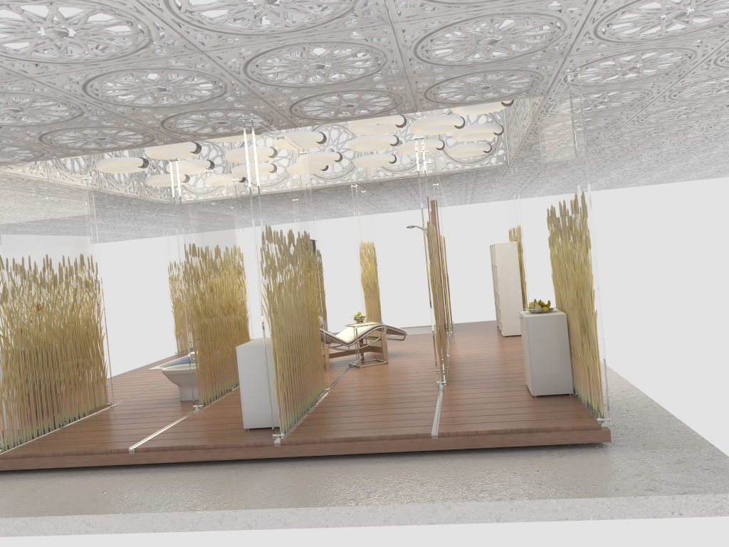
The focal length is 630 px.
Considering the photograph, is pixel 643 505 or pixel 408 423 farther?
pixel 408 423

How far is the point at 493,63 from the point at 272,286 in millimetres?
2471

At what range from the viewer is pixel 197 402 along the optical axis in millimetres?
6598

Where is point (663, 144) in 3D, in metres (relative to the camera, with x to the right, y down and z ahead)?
(4.72, -2.04, 9.99)

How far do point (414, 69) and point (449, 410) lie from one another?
9.36 ft

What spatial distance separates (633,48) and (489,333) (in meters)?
6.28

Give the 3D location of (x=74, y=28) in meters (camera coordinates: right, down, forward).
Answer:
(-1.63, -1.37, 3.55)

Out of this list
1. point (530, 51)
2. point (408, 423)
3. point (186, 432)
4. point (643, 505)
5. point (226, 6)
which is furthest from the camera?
point (186, 432)

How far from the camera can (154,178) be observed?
1030 cm

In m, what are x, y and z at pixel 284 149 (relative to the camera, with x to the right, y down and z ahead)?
(-0.74, -1.15, 5.87)

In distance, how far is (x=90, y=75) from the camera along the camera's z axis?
435 cm

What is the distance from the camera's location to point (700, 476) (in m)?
3.90

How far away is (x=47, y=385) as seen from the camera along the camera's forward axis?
19.9 feet

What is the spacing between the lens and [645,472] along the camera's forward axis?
4.05m

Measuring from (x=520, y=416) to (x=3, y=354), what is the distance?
4.46m

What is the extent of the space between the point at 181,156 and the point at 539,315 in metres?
5.33

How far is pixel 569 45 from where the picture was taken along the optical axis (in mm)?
4651

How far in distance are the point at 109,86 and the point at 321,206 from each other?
33.8 ft

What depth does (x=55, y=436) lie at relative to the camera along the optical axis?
19.4ft

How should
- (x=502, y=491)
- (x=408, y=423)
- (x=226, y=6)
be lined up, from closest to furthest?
1. (x=226, y=6)
2. (x=502, y=491)
3. (x=408, y=423)

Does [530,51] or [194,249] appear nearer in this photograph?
[530,51]

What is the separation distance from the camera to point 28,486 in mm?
4989

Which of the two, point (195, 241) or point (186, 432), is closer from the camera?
point (186, 432)
